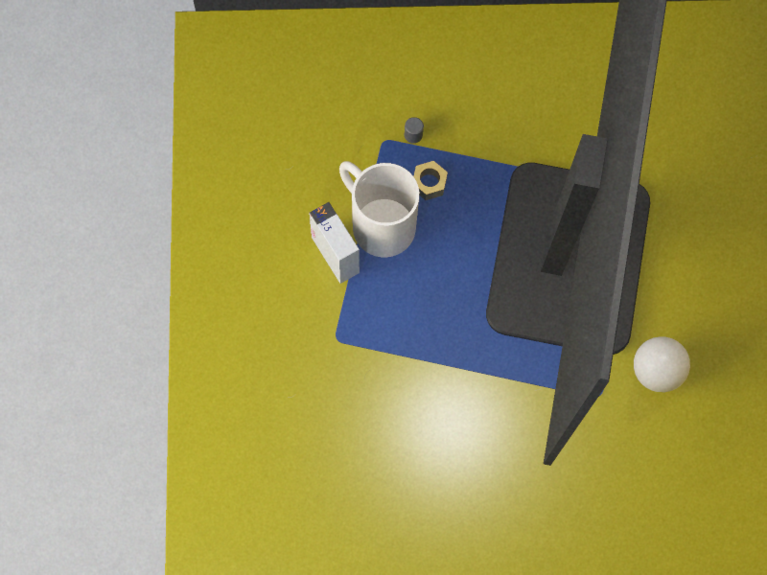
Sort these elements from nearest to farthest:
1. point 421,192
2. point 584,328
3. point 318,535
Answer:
1. point 584,328
2. point 318,535
3. point 421,192

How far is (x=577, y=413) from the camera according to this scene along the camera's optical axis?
3.842 feet

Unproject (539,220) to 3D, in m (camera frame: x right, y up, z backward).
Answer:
(0.186, 0.079, -1.622)

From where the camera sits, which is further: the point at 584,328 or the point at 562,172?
the point at 562,172

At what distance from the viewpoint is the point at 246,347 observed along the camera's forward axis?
1581 millimetres

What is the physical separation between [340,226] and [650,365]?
381mm

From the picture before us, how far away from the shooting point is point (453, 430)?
155.3cm

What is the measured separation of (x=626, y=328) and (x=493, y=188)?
0.233 m

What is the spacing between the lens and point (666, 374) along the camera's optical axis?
1.518 m

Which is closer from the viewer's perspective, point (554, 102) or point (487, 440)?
point (487, 440)

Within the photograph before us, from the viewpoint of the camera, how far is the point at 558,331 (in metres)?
1.580

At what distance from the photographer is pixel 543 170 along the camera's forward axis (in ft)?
5.390

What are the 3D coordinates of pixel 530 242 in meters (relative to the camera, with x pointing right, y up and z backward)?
(0.174, 0.053, -1.613)

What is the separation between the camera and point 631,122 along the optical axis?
1186 millimetres

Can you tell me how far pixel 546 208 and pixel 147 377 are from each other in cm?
104.2

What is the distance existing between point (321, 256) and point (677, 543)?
0.524 meters

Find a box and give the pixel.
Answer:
[335,242]

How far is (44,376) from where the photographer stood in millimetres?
2426

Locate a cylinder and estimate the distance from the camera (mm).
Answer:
[413,129], 1639 mm
